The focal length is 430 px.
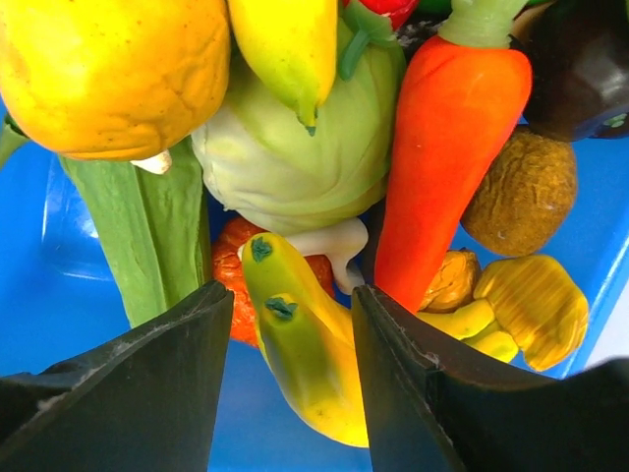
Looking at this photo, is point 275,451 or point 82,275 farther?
point 82,275

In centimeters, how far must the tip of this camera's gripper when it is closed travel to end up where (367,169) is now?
5.5

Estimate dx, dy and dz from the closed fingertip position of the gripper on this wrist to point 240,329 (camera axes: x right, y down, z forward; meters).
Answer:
(-0.030, 0.031, 0.071)

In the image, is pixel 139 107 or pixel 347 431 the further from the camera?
pixel 347 431

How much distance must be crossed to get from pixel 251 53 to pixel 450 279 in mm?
174

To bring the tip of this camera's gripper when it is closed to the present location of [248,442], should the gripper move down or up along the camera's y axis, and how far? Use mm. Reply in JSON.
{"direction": "down", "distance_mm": 79}

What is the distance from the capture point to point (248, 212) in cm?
18.0

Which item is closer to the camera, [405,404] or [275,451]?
[405,404]

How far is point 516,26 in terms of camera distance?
0.595 ft

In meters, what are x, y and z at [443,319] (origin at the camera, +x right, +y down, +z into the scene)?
(0.073, 0.047, 0.244)

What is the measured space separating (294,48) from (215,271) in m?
0.133

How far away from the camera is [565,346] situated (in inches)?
7.81

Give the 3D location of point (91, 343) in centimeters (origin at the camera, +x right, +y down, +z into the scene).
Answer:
(-11.6, 5.6, 21.6)

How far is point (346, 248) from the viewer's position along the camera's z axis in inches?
8.96

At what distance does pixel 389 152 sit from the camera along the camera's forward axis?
170 millimetres

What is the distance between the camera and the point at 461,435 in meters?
0.057

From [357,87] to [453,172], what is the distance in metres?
0.045

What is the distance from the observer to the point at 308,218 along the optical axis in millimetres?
175

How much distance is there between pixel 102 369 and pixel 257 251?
0.250 feet

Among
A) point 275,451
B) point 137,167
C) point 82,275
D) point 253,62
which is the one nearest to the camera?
point 253,62

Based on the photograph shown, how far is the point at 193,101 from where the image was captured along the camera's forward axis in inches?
4.08

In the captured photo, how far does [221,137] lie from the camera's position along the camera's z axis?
14.9cm

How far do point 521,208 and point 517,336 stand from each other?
0.065 m

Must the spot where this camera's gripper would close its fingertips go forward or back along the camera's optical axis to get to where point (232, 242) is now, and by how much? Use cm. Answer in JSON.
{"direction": "forward", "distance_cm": 6.8}

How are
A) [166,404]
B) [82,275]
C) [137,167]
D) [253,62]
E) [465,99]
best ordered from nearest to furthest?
[166,404] < [253,62] < [465,99] < [137,167] < [82,275]

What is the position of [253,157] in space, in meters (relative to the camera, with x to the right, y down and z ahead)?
(-0.022, -0.027, 0.148)

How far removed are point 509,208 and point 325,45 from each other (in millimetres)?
132
